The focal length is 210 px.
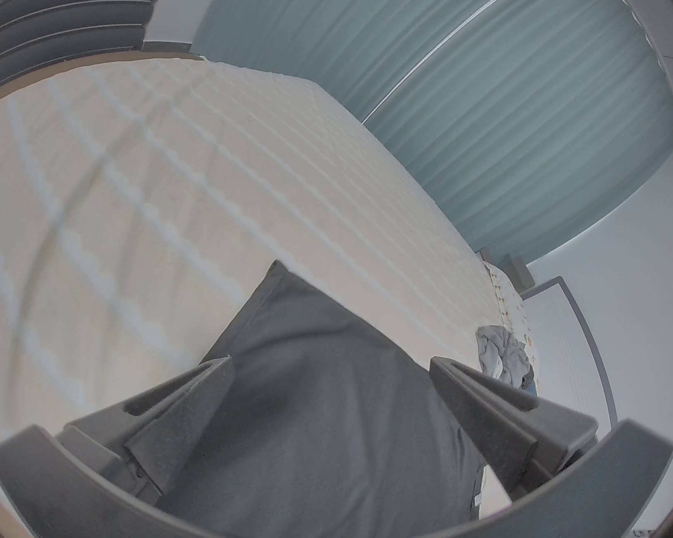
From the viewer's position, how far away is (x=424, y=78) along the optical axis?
922mm

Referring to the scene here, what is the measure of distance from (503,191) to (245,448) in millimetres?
1742

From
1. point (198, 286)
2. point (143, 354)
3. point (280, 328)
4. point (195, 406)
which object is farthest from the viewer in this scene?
point (280, 328)

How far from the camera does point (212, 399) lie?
74mm

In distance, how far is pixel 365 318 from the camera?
295 mm

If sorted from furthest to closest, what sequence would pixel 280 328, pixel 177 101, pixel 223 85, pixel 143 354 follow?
pixel 223 85, pixel 177 101, pixel 280 328, pixel 143 354

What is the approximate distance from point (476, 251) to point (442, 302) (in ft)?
4.52

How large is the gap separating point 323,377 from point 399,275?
26.5 cm

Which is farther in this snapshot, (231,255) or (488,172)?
(488,172)

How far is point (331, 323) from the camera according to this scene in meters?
0.24

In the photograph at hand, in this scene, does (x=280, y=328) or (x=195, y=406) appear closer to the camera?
(x=195, y=406)

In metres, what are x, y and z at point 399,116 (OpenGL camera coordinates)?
(0.400, 0.941, -1.118)

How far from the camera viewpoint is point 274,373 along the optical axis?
7.01 inches

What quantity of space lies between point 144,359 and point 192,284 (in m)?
0.07

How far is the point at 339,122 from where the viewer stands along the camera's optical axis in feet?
2.33

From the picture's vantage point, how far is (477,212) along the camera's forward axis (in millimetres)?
1346

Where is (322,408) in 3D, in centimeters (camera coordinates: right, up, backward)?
(-1.3, -13.6, -18.8)

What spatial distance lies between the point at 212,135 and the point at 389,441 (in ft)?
1.59

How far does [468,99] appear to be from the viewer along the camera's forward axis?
0.92 metres

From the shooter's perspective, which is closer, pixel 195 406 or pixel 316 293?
pixel 195 406

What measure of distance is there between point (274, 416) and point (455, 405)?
0.15 meters

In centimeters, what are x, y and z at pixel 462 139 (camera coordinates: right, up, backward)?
(79.5, 79.9, -108.2)

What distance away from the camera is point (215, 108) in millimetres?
290
